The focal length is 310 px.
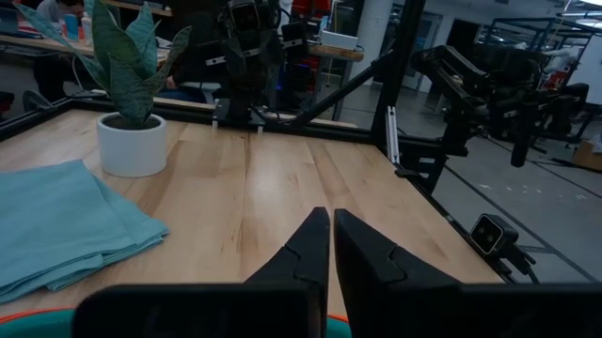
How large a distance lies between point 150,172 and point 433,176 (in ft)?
2.352

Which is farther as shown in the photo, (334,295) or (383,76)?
(383,76)

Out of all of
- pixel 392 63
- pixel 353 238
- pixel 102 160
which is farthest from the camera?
pixel 392 63

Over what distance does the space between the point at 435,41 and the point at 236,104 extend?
5098 mm

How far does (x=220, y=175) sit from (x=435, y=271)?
481mm

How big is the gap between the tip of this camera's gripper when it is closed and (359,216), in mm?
379

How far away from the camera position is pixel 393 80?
2.458 ft

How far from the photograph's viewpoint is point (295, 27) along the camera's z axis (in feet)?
1.728

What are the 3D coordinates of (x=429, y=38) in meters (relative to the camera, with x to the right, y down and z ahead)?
(2.028, -2.137, 4.851)

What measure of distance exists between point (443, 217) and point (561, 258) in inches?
89.84

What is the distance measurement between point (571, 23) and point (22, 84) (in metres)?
6.692

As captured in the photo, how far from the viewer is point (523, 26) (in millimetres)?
4539

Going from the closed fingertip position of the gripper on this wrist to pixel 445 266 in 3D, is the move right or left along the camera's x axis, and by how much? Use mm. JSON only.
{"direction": "right", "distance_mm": 177}

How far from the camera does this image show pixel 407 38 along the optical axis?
70.4 centimetres

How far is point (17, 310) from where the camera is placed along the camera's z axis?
0.807 ft

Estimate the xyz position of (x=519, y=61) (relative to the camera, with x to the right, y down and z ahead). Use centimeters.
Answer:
(53.7, -27.4, 74.7)

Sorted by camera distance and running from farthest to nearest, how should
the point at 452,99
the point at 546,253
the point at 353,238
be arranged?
the point at 546,253
the point at 452,99
the point at 353,238

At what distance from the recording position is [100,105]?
69.5cm

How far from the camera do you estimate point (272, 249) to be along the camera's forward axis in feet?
1.209

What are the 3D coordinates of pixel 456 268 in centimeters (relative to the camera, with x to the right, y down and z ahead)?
(20.4, 12.8, 40.1)

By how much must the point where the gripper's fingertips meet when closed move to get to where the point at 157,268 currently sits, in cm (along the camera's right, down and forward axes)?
(-15.9, 8.1, 20.1)

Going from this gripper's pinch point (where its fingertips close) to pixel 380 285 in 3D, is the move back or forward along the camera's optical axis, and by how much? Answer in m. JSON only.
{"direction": "back", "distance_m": 0.049}

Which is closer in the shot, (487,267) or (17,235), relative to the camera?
(17,235)

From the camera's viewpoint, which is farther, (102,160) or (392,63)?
(392,63)

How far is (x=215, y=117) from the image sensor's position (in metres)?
0.722

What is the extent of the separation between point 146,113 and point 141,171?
89 mm

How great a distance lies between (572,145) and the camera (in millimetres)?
4840
